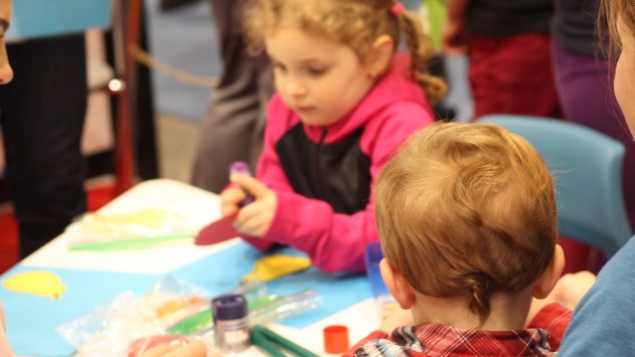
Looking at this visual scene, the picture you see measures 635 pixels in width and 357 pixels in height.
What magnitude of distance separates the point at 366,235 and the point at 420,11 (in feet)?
4.00

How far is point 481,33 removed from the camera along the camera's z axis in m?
2.45

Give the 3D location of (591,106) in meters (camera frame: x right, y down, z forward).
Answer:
(0.57, -0.15, 2.11)

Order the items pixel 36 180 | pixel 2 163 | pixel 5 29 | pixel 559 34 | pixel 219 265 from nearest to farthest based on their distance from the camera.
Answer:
pixel 5 29 < pixel 219 265 < pixel 559 34 < pixel 36 180 < pixel 2 163

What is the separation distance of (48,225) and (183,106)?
2312 millimetres

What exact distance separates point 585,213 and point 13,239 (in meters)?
2.34

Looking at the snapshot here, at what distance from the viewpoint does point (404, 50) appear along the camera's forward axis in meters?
2.28

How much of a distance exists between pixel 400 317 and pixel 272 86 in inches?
59.3

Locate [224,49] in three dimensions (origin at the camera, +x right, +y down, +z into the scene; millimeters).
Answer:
(-263, -364, 2863)

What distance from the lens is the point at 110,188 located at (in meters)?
4.10

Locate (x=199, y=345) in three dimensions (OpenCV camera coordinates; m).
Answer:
(-0.16, 0.22, 1.35)

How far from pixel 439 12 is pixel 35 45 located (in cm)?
110

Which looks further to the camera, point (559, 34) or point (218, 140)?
point (218, 140)

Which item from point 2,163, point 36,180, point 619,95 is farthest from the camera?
point 2,163

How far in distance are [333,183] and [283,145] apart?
134 mm

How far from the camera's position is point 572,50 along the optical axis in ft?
6.87

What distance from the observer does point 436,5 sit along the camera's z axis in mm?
2817

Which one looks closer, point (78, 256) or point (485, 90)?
point (78, 256)

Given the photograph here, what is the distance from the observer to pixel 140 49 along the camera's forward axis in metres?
3.91

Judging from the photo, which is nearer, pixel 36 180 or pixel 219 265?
pixel 219 265

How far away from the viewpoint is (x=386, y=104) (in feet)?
6.31

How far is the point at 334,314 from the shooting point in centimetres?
158

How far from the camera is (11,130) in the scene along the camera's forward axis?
2.52m
